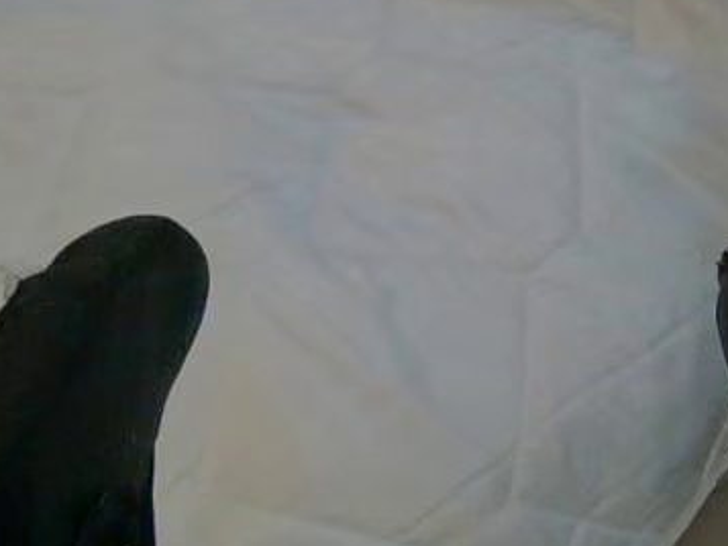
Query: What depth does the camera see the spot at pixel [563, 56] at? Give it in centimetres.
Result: 39.2 centimetres.
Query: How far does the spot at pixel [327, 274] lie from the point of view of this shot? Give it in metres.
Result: 0.342 metres.
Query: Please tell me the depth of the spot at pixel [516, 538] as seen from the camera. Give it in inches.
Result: 12.4 inches.
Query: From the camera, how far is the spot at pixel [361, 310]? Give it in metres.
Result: 0.334 metres.
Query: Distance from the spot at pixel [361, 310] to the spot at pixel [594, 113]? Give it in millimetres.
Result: 144 millimetres.
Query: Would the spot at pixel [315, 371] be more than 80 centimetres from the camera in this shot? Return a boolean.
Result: False
